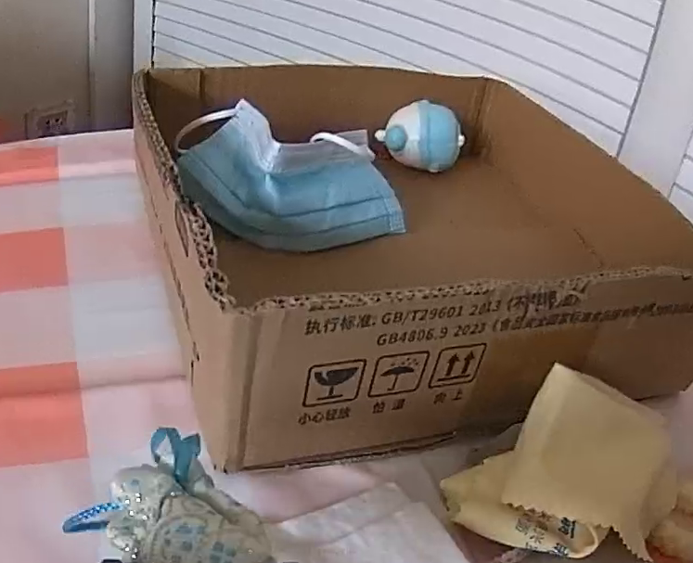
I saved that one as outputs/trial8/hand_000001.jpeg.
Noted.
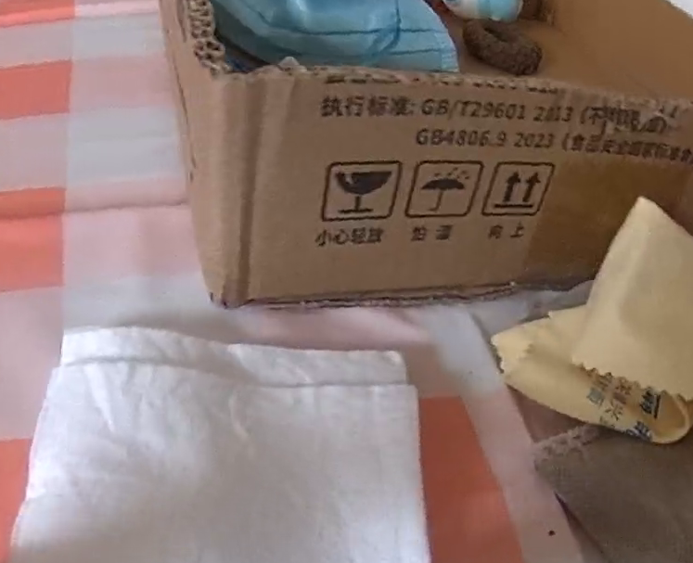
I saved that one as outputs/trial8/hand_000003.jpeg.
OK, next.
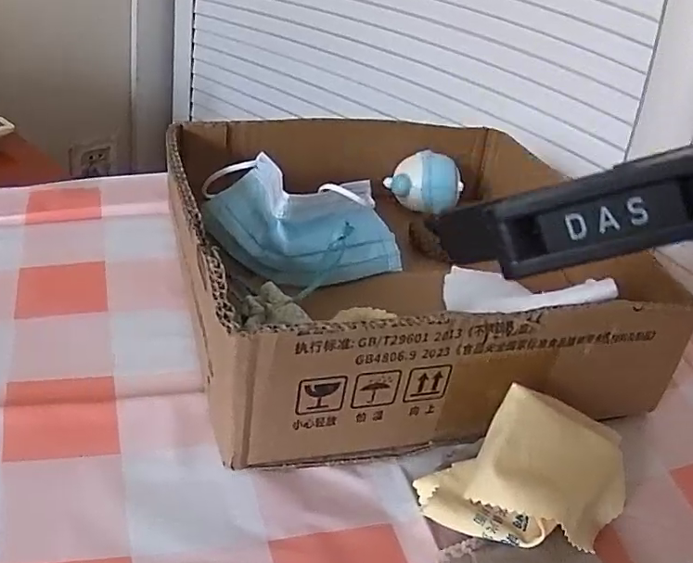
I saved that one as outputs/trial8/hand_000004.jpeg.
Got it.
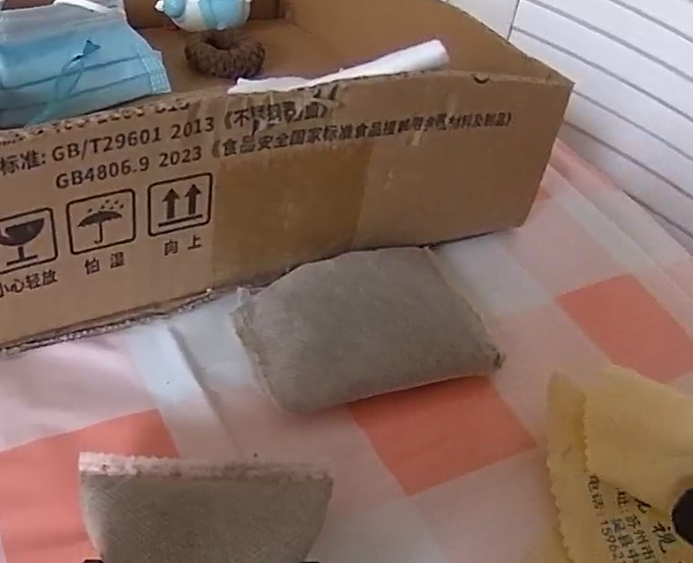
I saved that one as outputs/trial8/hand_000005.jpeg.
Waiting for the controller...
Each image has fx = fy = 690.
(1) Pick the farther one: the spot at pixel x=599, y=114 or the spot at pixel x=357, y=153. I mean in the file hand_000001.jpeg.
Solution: The spot at pixel x=599, y=114.
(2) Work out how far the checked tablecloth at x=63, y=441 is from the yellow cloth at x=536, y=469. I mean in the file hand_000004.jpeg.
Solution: Approximately 21.1 cm.
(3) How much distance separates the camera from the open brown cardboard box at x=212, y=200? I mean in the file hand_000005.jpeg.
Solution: Approximately 20.9 cm.
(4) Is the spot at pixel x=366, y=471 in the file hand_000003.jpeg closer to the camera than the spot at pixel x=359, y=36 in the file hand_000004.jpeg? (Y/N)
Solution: Y.
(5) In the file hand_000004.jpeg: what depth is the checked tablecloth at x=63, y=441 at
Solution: Approximately 29.1 cm.
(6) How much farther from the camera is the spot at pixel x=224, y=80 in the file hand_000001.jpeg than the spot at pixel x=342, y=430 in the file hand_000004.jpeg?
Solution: 11.5 cm.
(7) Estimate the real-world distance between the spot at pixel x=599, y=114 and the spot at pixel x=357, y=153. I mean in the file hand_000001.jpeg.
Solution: Approximately 33.0 cm.
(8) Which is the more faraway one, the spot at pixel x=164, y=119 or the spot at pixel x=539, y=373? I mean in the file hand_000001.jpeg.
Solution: The spot at pixel x=164, y=119.
